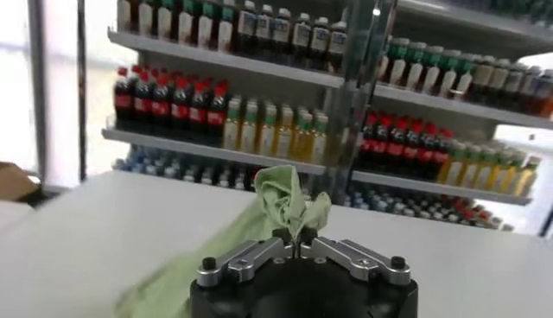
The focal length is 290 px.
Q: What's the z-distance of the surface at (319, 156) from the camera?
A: 118.7 centimeters
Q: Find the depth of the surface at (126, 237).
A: 41.9 centimeters
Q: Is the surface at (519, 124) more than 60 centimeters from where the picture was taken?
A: Yes
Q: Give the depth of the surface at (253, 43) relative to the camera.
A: 109.6 centimeters
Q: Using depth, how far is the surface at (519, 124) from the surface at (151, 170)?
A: 157.6 centimeters
